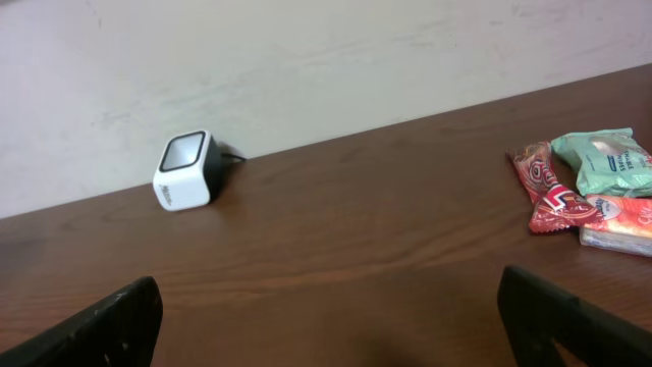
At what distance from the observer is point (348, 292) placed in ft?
1.016

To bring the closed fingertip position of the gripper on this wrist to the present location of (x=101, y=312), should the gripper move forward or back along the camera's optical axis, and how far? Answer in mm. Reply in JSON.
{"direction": "back", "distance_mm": 25}

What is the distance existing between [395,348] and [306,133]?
1.394 ft

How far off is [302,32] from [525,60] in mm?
373

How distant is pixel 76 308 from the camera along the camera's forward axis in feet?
1.281

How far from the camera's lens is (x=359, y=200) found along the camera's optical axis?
0.429m

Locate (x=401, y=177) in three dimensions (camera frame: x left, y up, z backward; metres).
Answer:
(-0.107, 0.005, -0.449)

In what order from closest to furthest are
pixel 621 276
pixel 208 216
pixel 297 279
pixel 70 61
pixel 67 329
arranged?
pixel 67 329
pixel 621 276
pixel 297 279
pixel 208 216
pixel 70 61

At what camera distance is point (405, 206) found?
15.56 inches

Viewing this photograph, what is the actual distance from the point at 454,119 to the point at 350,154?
18.6 cm

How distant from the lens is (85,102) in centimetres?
58.0

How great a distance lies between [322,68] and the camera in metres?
0.550

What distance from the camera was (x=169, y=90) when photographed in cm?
56.8

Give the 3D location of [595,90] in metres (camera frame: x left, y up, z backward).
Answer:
(-0.434, 0.146, -0.521)

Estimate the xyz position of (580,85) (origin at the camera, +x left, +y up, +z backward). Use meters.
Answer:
(-0.431, 0.162, -0.548)

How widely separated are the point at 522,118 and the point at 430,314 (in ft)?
1.240

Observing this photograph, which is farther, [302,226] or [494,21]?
[494,21]

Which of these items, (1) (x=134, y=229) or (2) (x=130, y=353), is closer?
(2) (x=130, y=353)

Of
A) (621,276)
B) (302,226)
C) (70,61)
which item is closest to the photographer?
(621,276)

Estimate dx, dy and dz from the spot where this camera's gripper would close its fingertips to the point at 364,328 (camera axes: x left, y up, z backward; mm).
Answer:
(-34, -87, -179)

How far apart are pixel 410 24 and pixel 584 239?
1.275 ft

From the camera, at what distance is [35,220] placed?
648mm

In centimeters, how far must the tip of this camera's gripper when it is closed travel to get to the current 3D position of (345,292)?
22.7

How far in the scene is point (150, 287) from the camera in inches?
3.44

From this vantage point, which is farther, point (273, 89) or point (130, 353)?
point (273, 89)

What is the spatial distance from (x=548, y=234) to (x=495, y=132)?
0.741ft

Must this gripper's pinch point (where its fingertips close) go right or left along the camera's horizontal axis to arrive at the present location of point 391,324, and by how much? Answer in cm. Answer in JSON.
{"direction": "right", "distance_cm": 5.7}
